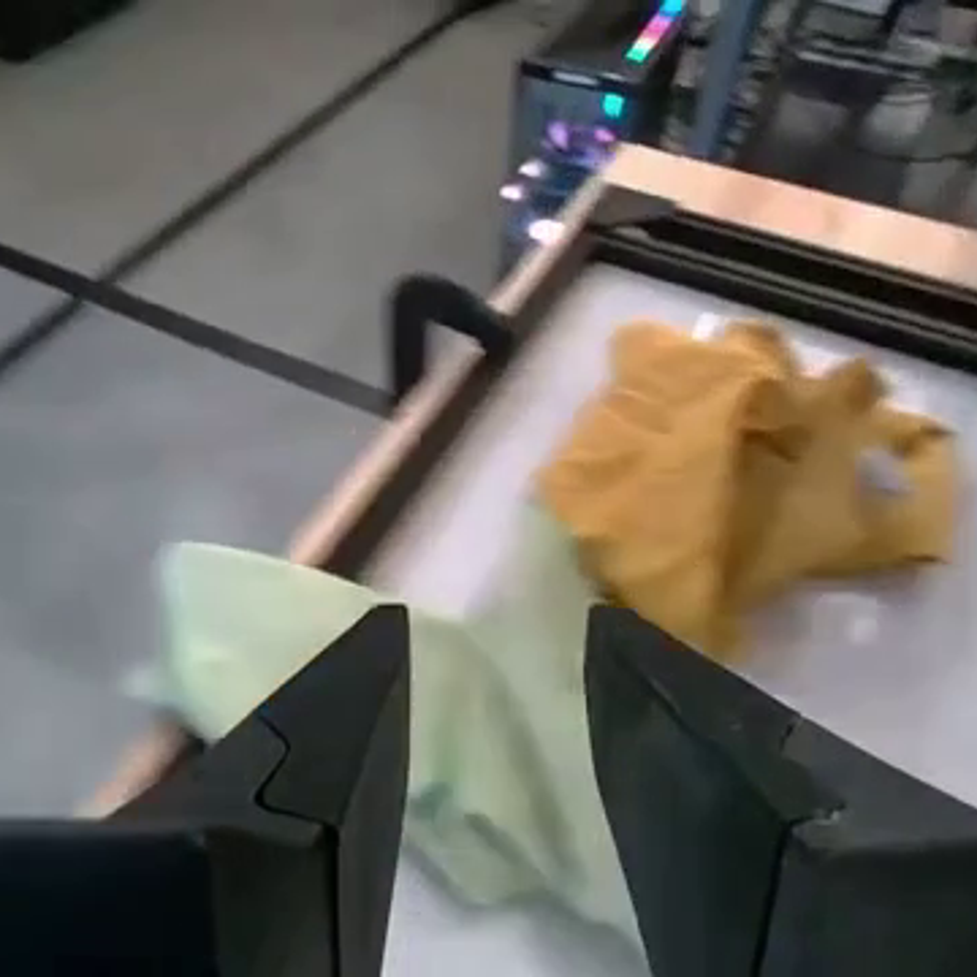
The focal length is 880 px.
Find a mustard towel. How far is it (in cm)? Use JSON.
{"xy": [742, 479], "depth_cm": 44.4}
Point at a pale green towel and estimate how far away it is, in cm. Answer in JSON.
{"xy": [508, 823], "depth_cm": 34.6}
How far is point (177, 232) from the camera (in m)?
2.278
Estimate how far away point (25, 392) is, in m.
1.875
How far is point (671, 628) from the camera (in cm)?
43.1
